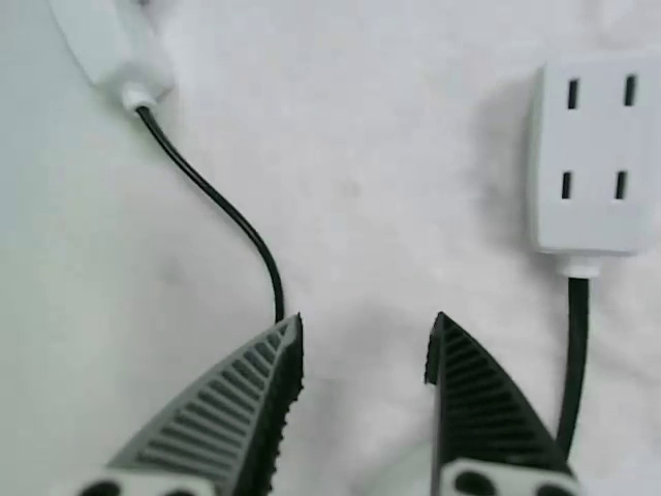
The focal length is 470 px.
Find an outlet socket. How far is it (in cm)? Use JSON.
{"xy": [594, 155], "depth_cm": 12.8}
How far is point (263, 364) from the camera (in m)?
0.109
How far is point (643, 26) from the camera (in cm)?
12.0
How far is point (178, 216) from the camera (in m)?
0.171
